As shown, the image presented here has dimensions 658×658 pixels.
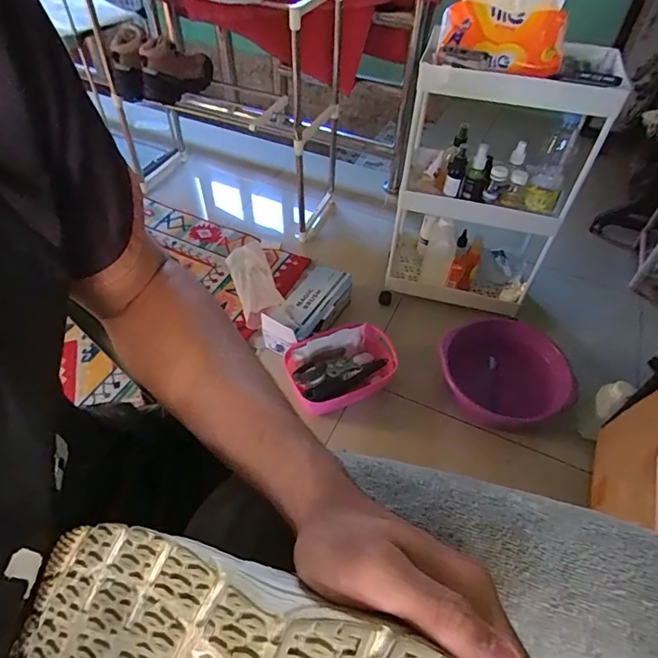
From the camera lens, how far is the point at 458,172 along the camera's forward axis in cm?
100.3

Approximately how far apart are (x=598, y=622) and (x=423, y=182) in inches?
37.92

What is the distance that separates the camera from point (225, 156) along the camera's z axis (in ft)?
6.349

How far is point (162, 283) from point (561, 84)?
759mm

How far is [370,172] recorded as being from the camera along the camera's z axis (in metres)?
1.710

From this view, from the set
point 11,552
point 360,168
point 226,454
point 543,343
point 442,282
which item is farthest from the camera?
point 360,168

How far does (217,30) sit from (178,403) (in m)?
1.812

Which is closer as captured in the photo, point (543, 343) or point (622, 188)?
point (543, 343)

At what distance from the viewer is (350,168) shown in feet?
5.712

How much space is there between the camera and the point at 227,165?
6.401ft

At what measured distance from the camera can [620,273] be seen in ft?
4.369

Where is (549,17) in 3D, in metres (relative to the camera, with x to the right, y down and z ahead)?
(0.414, -0.584, 0.858)

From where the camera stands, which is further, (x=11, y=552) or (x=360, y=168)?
(x=360, y=168)

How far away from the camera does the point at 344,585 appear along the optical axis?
19.8 cm

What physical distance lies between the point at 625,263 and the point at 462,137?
0.725 m

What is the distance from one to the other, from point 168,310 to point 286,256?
3.612 ft

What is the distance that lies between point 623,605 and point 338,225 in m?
1.466

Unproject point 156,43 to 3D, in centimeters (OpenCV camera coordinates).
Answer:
(-48.5, -80.1, 128.2)

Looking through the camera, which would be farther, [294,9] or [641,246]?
[641,246]

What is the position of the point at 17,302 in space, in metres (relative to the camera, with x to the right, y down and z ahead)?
(-0.127, -0.011, 0.188)

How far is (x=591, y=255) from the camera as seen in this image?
56.93 inches

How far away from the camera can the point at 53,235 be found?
0.661ft

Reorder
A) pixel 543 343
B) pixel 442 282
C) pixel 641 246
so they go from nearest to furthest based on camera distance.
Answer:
pixel 543 343, pixel 442 282, pixel 641 246
